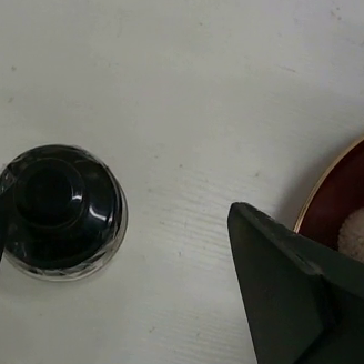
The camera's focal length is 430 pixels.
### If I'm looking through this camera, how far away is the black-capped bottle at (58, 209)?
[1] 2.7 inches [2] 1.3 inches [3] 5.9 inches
[3]

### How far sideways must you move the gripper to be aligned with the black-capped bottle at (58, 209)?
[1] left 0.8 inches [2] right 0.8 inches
[1]

